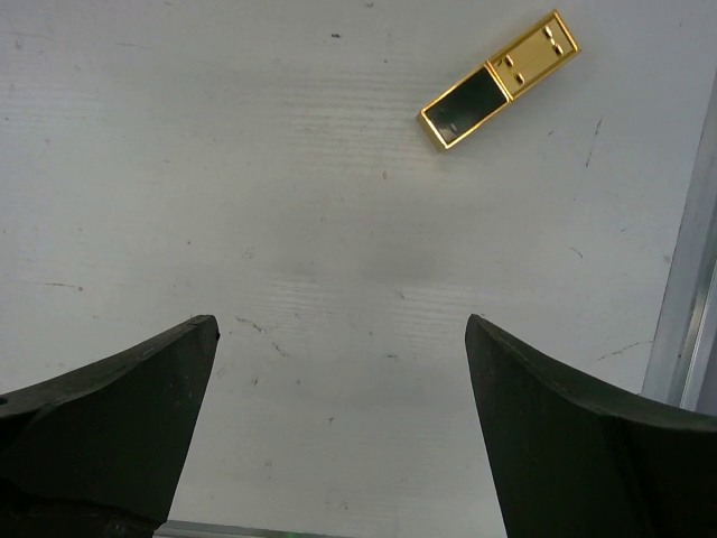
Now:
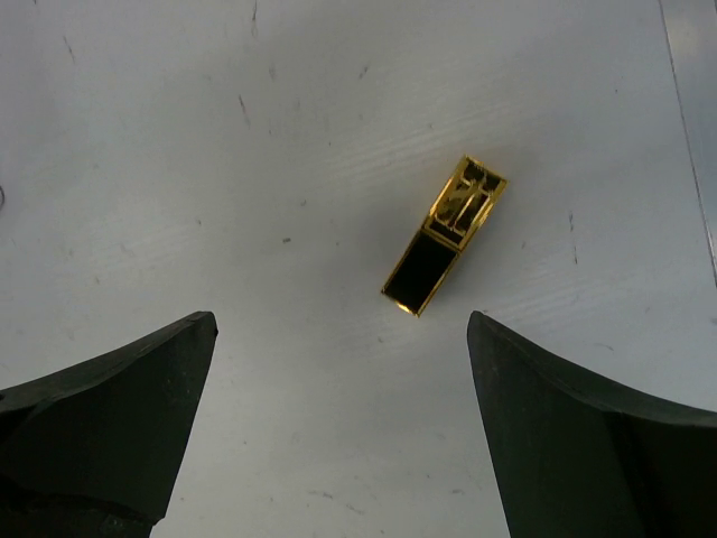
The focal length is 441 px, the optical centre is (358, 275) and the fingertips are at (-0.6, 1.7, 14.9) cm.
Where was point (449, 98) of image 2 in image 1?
out of view
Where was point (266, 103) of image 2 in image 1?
out of view
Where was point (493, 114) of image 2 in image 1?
out of view
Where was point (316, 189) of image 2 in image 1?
out of view
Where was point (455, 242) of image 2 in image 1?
[510, 89]
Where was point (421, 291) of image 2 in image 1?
[459, 126]
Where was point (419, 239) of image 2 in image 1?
[478, 72]
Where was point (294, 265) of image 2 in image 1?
[332, 63]
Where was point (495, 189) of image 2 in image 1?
[566, 53]
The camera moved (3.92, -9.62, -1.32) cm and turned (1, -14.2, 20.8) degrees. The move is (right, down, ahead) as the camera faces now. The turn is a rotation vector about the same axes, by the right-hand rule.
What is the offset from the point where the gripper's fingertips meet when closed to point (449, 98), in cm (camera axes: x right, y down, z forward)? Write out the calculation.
Match in image 1: out of view, so can't triangulate
Estimated depth ≈ 20.2 cm
Right of the camera = (x − centre x) × depth / focal length = (449 − 358) × 20.2 / 441 = 4.2 cm
Down from the camera = (y − centre y) × depth / focal length = (98 − 275) × 20.2 / 441 = -8.1 cm
Offset = (right, down, depth) − fingertips = (4.2, -8.1, 20.2) − (-0.6, 1.7, 14.9) = (4.8, -9.8, 5.3) cm
Would the fingertips close on that exact spot? no
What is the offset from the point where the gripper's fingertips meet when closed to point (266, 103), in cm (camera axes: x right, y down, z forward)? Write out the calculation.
Match in image 1: out of view, so can't triangulate
Estimated depth ≈ 21.9 cm
Right of the camera = (x − centre x) × depth / focal length = (266 − 358) × 21.9 / 441 = -4.6 cm
Down from the camera = (y − centre y) × depth / focal length = (103 − 275) × 21.9 / 441 = -8.5 cm
Offset = (right, down, depth) − fingertips = (-4.6, -8.5, 21.9) − (-0.6, 1.7, 14.9) = (-4.0, -10.2, 7.0) cm
Would the fingertips close on that exact spot? no
